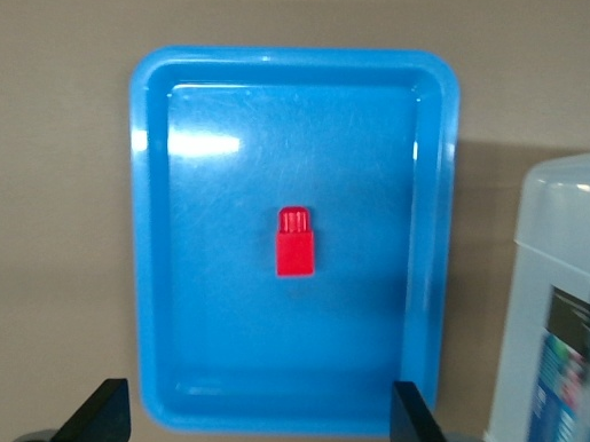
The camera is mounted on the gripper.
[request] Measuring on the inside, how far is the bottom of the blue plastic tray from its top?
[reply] about 2.7 centimetres
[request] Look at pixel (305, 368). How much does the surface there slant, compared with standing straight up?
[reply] about 89°
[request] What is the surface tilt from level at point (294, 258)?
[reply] about 1°
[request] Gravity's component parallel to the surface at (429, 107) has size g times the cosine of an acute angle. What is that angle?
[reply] about 25°
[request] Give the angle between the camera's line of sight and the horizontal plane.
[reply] about 83°
